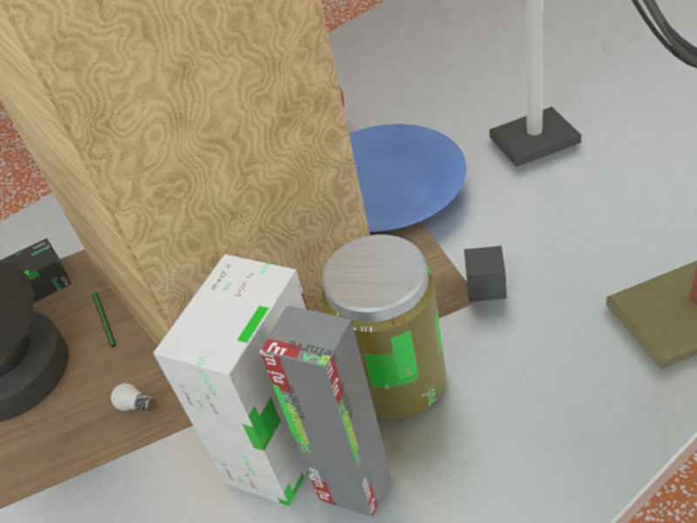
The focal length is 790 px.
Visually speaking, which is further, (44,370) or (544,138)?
(544,138)

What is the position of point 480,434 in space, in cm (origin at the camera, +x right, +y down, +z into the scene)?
(10.7, 14.0, 63.9)

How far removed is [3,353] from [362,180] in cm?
40.9

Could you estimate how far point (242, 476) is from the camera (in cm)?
61.8

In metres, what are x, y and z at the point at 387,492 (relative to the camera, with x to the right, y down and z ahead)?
(0.030, 0.181, 0.617)

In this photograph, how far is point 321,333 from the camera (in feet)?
1.60

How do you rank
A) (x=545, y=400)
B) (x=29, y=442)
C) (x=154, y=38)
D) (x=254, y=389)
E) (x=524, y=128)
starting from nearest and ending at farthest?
1. (x=154, y=38)
2. (x=254, y=389)
3. (x=545, y=400)
4. (x=29, y=442)
5. (x=524, y=128)

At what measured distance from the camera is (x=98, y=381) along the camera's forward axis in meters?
0.75

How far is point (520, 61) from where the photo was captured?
100.6cm

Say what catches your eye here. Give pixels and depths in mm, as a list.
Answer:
- cube (485, 274): 713 mm
- jar (389, 320): 575 mm
- bulb (131, 398): 702 mm
- box (328, 406): 504 mm

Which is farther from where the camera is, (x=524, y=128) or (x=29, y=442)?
(x=524, y=128)

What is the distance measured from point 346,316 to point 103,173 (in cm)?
19.8

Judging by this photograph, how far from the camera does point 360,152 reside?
0.91m

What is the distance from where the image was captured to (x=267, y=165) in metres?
0.60

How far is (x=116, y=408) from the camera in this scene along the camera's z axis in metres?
0.72

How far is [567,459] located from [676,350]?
13.2 centimetres

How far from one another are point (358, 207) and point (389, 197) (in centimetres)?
17.1

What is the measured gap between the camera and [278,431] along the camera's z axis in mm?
579
